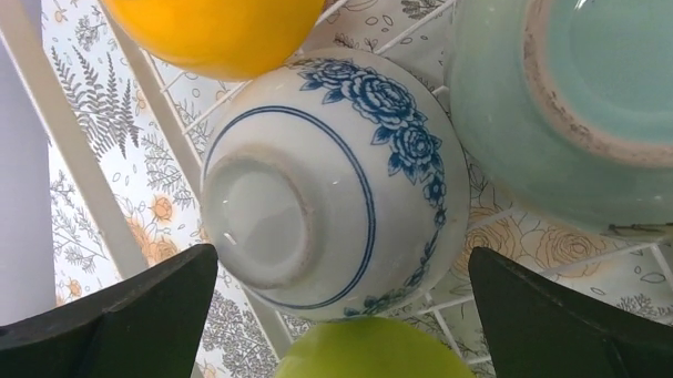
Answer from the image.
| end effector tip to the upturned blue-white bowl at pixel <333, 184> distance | 27 millimetres |
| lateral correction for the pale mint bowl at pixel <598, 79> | Right |
